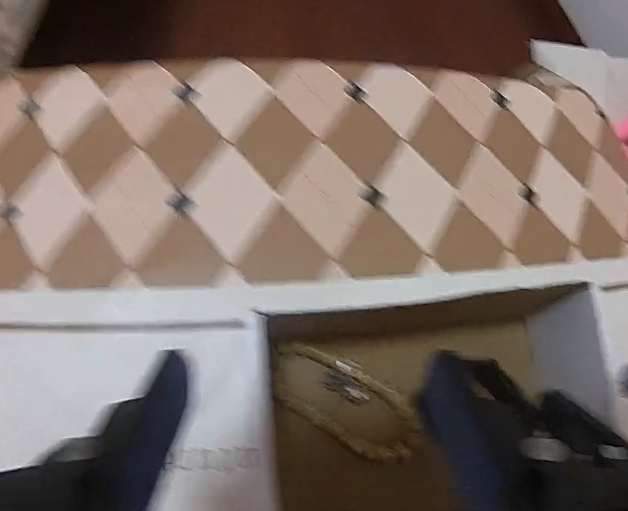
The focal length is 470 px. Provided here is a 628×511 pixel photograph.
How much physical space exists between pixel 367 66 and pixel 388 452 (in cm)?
26.8

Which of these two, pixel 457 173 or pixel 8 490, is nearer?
pixel 8 490

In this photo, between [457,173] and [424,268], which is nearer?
[424,268]

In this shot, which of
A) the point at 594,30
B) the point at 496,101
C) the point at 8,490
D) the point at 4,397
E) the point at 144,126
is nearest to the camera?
the point at 8,490

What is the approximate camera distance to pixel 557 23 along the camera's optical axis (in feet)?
3.333

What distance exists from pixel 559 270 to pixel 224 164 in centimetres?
24.1

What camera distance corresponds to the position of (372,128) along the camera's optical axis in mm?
313

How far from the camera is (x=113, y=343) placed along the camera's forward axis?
0.801 feet

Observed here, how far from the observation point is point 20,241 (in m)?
0.254

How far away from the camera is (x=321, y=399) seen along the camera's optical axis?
0.810ft

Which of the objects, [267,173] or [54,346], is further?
[267,173]

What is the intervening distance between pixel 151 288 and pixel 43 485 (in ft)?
0.650

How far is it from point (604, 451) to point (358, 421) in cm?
14.4

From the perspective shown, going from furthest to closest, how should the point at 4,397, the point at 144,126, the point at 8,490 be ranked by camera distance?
the point at 144,126 → the point at 4,397 → the point at 8,490

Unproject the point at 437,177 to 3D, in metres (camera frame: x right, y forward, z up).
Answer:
(0.084, 0.307, 0.053)

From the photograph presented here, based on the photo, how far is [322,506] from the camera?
0.752 ft

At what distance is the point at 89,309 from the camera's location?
24.9cm

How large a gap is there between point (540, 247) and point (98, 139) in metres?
0.314

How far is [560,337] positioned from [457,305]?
8.3 centimetres

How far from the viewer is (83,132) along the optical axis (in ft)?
0.933

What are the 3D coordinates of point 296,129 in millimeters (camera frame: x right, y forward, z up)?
(-12, 305, 85)

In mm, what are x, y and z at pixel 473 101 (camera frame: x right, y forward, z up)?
(125, 334, 118)

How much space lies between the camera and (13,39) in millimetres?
350
